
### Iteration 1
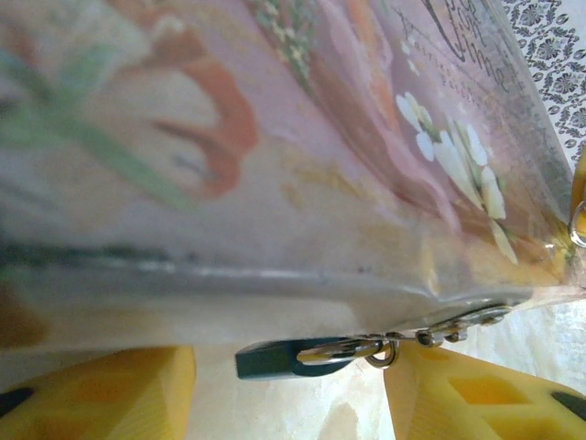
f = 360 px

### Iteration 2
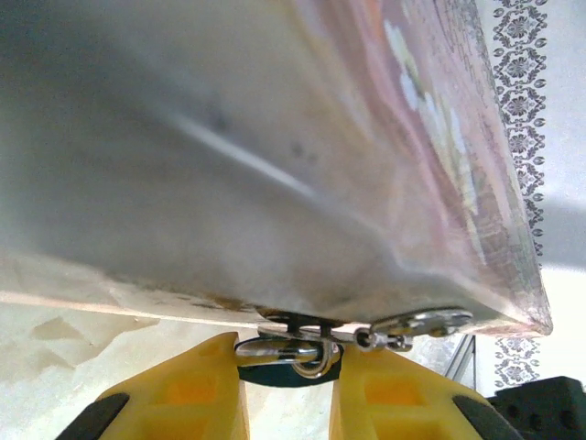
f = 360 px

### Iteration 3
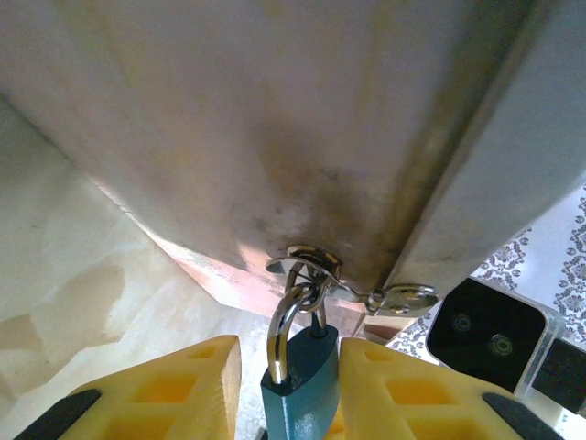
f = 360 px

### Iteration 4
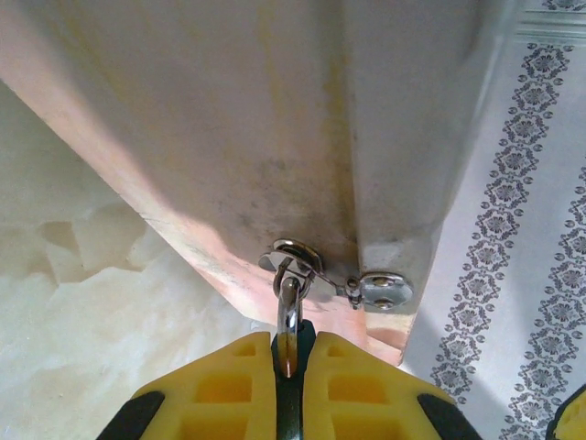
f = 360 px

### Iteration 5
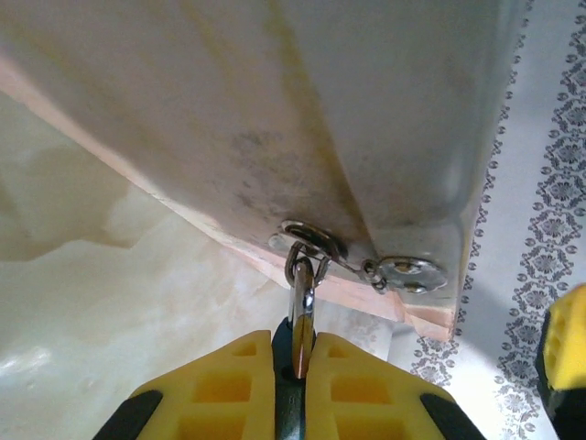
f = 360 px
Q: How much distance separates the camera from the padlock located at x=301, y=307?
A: 8.2 cm
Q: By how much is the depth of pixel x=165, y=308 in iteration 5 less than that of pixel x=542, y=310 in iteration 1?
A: 22.1 cm
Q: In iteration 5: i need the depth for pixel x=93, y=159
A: 8.9 cm
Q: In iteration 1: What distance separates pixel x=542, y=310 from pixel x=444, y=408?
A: 35.9 cm
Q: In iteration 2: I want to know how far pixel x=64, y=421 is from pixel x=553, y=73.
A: 70.7 cm
